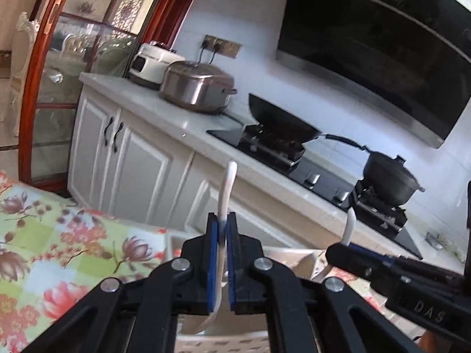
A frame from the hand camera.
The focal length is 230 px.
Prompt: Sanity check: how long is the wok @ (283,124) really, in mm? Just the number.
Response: 249

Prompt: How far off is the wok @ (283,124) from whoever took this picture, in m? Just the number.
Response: 0.726

